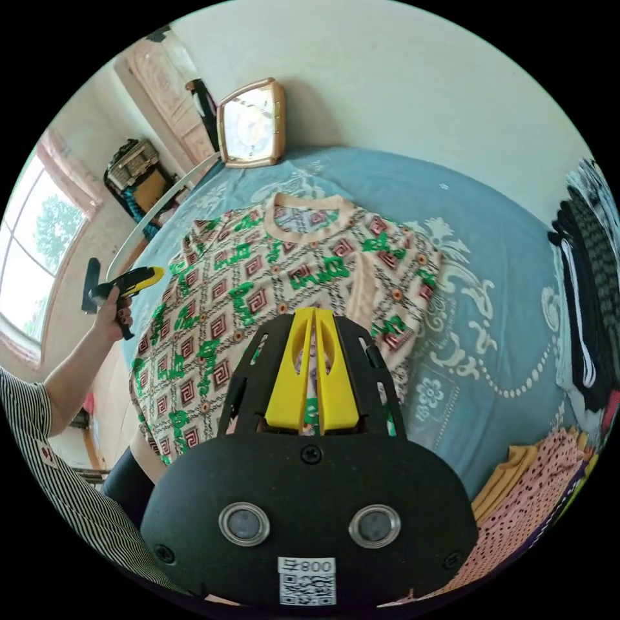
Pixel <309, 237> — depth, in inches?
roughly 11.8 in

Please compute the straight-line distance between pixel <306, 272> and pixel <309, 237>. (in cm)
roughly 7.4 cm

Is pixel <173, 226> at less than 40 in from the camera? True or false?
true

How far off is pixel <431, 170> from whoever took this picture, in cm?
roughly 30.3 cm

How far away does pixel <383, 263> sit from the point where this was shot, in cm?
roughly 24.6 cm

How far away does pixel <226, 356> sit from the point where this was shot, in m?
roughly 0.261 m

